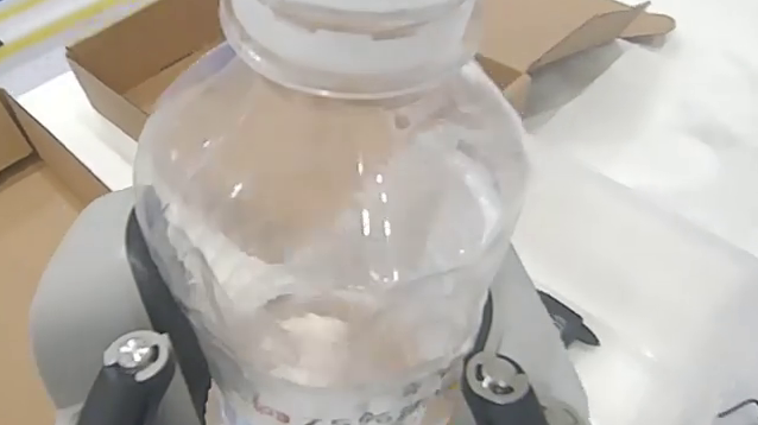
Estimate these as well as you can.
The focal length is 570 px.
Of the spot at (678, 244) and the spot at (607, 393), the spot at (607, 393) is lower.
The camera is 12.9 inches above the table.
